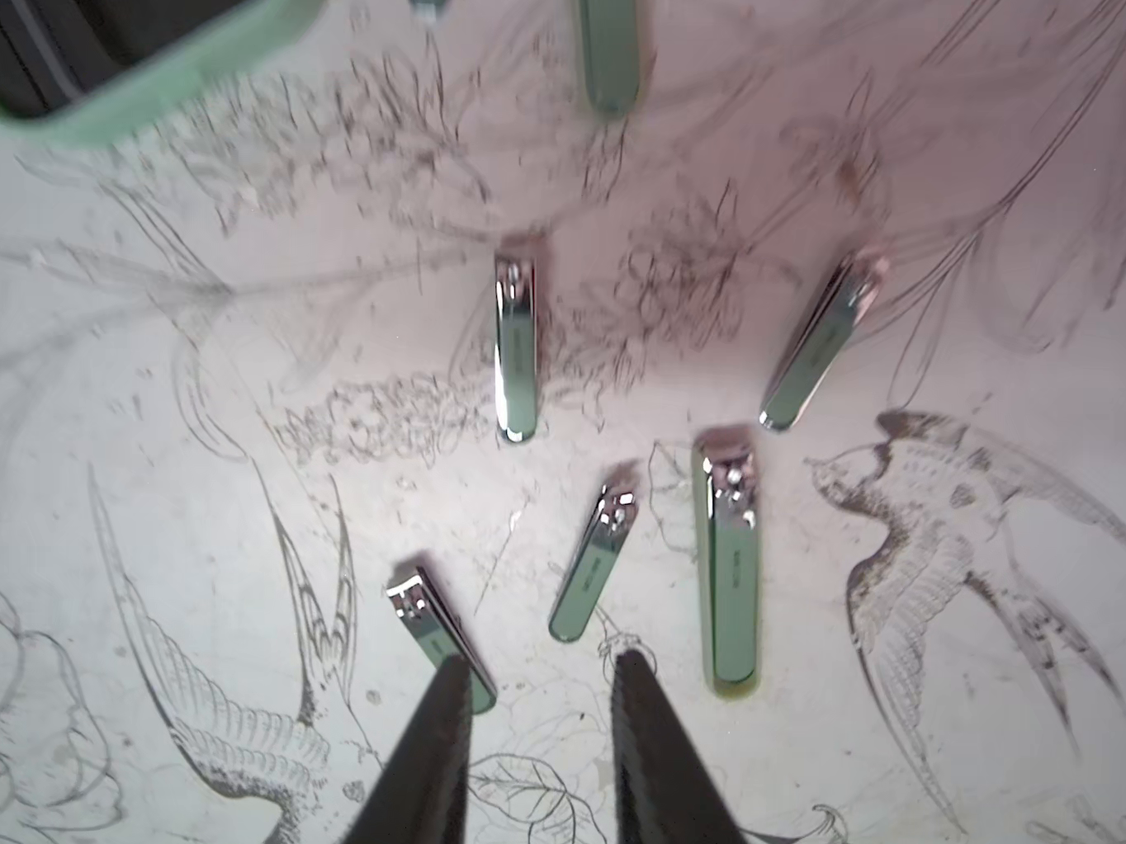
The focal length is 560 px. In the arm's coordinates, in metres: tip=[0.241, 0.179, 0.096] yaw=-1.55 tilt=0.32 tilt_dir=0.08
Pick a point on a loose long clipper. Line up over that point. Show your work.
Loose long clipper: pixel (735, 572)
Spot straight below the gripper: (551, 493)
Offset right in the image ≈ 0.059 m
Offset up in the image ≈ -0.020 m
Image right, in the arm's axes = (cos(yaw), sin(yaw)) = (cos(-1.55), sin(-1.55)) = (0.021, -1.000)
Image up, in the arm's axes = (-sin(yaw), cos(yaw)) = (1.000, 0.021)
Move = offset right × image right + offset up × image up = 0.059 × (0.021, -1.000) + (-0.020) × (1.000, 0.021) = (-0.019, -0.059) m
New position = tip + move = (0.241, 0.179) + (-0.019, -0.059) = (0.222, 0.120) m
Distance to move = √((-0.019)² + (-0.059)²) = 0.062 m
Lined up already (within 0.02 m)? 0.062 ≥ 0.02, so no
